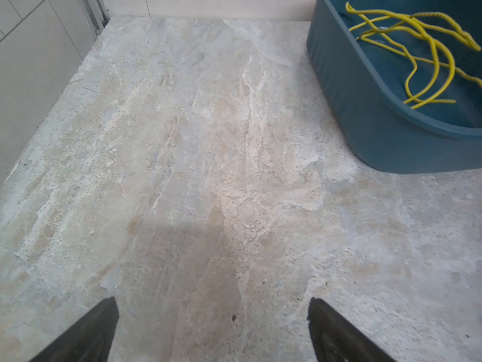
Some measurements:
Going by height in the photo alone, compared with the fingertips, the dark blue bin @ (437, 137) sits higher.
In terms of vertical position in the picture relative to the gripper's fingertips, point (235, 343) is further down.
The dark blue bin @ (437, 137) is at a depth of 136 mm.
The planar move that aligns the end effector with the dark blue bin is 154 mm to the right and 58 mm up.
